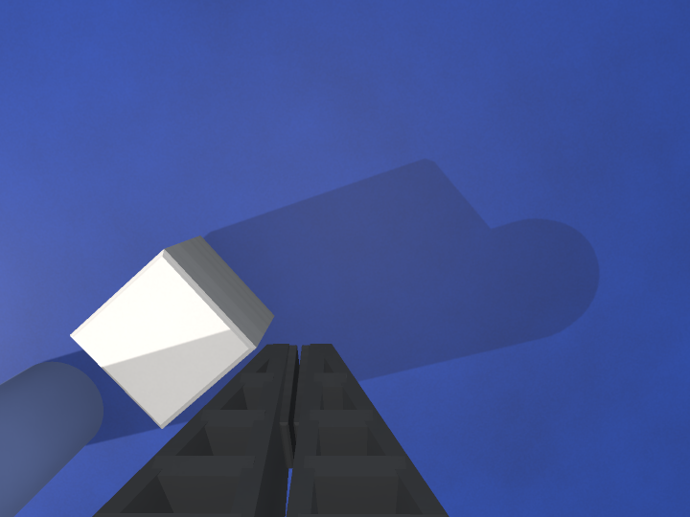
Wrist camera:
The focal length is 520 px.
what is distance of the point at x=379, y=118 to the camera 6.0 in.
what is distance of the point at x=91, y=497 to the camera 6.8 in.
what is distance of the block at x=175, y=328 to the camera 5.1 in.
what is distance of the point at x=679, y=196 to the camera 6.1 in.
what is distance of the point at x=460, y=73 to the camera 6.0 in.
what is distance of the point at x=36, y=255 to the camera 6.3 in.
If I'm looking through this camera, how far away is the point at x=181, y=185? 6.2 in.
